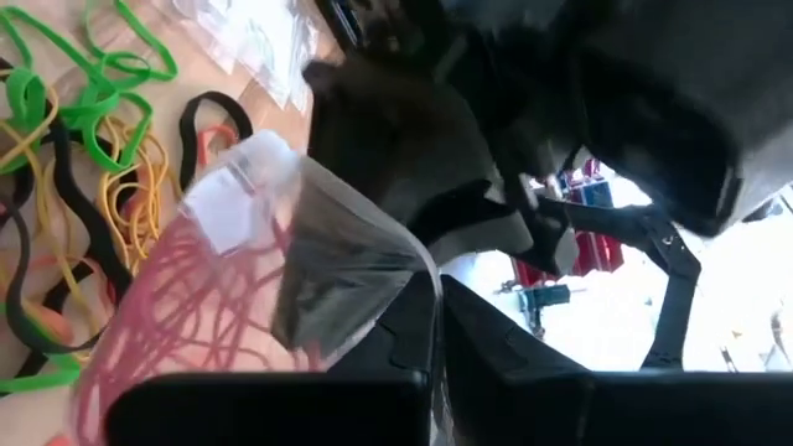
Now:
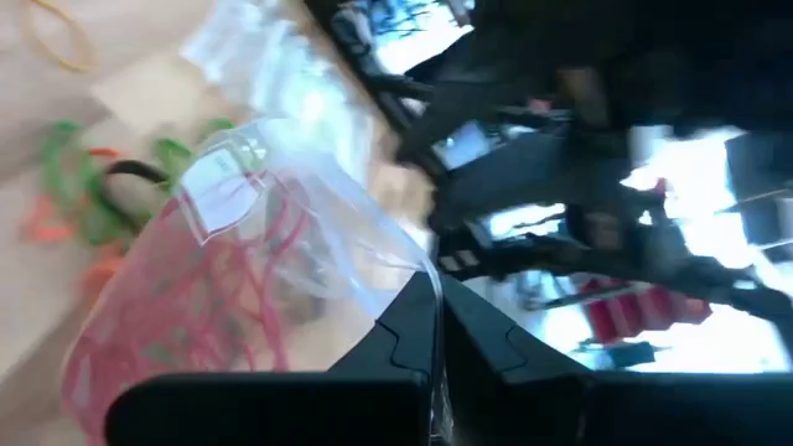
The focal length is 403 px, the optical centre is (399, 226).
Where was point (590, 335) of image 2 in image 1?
[514, 277]
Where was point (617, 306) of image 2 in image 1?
hidden
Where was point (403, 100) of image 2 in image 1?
[355, 15]
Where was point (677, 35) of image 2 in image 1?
moved
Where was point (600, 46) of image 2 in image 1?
moved
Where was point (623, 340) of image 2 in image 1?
[545, 283]
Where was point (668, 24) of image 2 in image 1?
moved
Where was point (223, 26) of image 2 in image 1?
out of view
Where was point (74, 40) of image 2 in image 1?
out of view
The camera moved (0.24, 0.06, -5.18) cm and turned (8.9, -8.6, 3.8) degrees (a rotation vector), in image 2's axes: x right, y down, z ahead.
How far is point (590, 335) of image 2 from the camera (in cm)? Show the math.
Same point in image 1: (514, 277)
Lens distortion: small
Corrected for the turn = (514, 277) rotated by (-8.9, 8.6, -3.8) degrees = (594, 337)
Parallax in x = 594 − 590 = 4 px, too small to triangulate
Depth by eye ≈ 385.6 cm
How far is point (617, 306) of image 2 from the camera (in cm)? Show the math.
Same point in image 1: hidden, so can't triangulate
Depth by eye ≈ 370.3 cm
